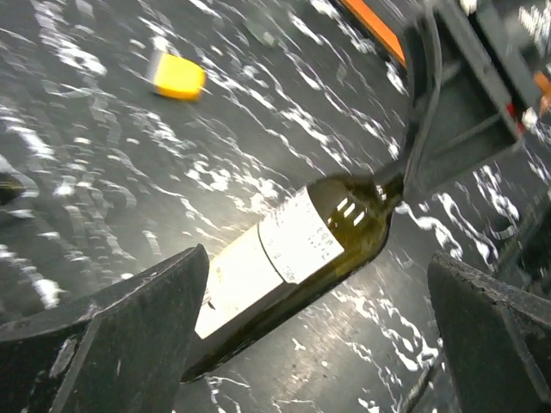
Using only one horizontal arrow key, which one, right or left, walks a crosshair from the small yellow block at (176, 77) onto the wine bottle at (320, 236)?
Right.
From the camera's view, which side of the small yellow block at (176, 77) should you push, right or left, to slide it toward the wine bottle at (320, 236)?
Left.
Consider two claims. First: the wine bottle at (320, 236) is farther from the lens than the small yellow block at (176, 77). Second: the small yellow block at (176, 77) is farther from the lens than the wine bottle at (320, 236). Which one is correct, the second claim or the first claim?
The second claim.
